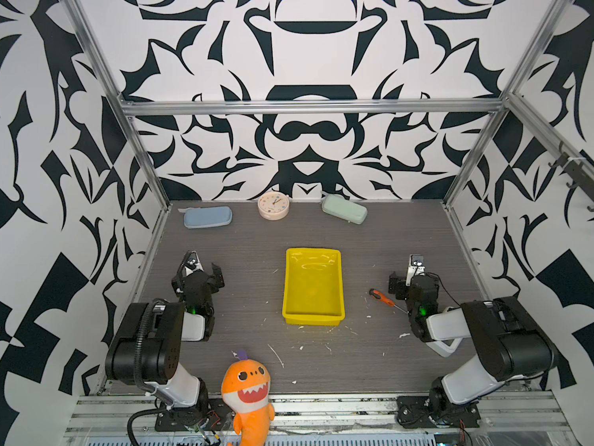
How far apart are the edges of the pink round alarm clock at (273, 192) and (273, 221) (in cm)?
13.4
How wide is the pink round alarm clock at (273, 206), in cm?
13.1
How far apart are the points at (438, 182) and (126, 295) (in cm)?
124.0
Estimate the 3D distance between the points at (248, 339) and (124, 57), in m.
0.894
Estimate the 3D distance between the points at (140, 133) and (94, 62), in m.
0.240
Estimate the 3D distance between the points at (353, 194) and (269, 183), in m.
0.354
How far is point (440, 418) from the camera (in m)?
0.685
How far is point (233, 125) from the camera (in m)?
1.033
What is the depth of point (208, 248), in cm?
111.0
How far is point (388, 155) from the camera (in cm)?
112.2
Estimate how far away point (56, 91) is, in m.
0.720
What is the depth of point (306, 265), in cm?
106.4
